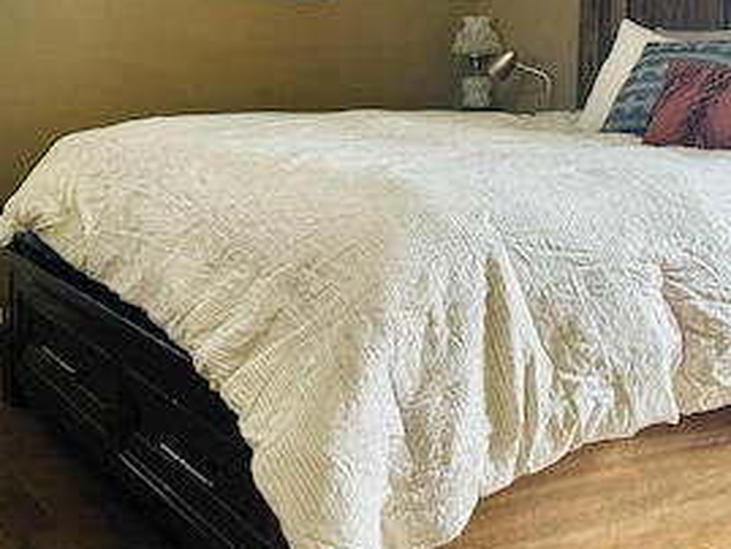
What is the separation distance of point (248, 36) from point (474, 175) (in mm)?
2916

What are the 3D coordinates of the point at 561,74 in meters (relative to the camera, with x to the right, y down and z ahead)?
(0.78, -0.80, 4.58)

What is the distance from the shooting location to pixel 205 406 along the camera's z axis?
6.75 feet

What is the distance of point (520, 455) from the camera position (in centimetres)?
181

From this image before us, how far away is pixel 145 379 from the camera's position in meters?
2.36

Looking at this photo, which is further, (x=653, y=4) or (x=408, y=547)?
(x=653, y=4)

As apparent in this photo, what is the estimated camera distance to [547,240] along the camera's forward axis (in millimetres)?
1842

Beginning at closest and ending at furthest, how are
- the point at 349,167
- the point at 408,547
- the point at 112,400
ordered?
the point at 408,547, the point at 349,167, the point at 112,400

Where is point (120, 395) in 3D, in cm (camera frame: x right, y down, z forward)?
(-52, 25, 251)

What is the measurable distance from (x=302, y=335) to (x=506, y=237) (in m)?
0.35

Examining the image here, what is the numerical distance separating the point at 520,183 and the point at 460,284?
0.28m

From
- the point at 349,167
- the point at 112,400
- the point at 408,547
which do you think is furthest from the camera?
the point at 112,400

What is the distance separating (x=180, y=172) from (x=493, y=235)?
878 mm

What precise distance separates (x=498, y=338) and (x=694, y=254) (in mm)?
432

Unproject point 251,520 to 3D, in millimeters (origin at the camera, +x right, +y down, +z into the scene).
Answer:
(-183, 393, 1927)

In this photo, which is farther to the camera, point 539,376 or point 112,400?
point 112,400

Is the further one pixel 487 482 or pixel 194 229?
pixel 194 229

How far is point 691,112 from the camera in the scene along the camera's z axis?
293 cm

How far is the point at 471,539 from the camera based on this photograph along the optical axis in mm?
1863

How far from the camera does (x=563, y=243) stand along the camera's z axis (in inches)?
73.0

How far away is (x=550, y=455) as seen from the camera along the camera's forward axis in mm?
1842

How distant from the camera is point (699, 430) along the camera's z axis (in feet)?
6.83

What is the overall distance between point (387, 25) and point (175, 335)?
315 centimetres
